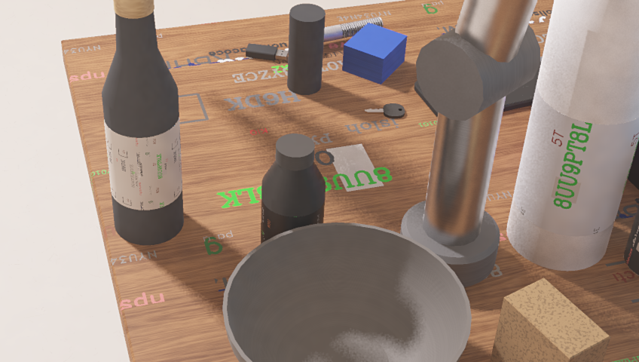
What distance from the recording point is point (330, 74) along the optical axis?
114.2 cm

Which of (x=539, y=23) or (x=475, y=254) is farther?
(x=539, y=23)

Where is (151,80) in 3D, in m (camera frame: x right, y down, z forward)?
(-0.128, -0.077, 0.836)

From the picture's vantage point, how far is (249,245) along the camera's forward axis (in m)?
0.935

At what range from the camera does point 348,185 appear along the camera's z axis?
3.293ft

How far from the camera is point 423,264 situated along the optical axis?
84.9cm

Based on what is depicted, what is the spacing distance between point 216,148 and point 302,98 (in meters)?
0.119

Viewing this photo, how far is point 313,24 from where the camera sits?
1.059 meters

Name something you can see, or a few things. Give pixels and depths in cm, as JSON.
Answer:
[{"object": "cylinder", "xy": [305, 48], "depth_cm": 107.5}, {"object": "plug", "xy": [265, 52], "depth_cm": 115.1}]

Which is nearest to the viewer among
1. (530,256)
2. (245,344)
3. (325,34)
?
(245,344)

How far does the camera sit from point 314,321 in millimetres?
862

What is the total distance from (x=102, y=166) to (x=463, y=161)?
1.164 feet

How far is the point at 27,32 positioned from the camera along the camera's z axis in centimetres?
265.9

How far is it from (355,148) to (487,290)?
0.214 meters

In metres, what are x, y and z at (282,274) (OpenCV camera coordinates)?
(-0.029, 0.074, 0.858)

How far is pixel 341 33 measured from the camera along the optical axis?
3.862 feet

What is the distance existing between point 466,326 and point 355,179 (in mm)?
260

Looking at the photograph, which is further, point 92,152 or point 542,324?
point 92,152
